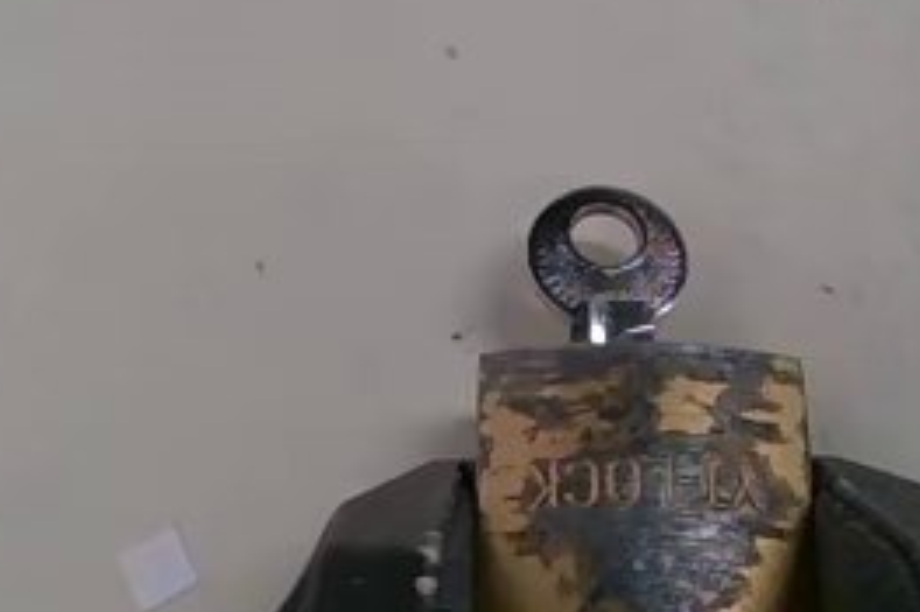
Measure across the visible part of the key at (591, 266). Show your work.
Actual size ≈ 1.2 cm
Opposite edges: (536, 285), (682, 237)
Size in the image = √((682 − 536)² + (285 − 237)²) = 154 px
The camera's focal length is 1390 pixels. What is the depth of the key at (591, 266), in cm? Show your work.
Distance = focal length × actual size ÷ size in the image = 1390 × 1.2 ÷ 154 = 10.8 cm
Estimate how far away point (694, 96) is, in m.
0.124
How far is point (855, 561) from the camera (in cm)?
8.2
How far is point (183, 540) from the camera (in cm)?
10.6
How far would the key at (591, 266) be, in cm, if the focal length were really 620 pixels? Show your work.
Distance = focal length × actual size ÷ size in the image = 620 × 1.2 ÷ 154 = 4.8 cm
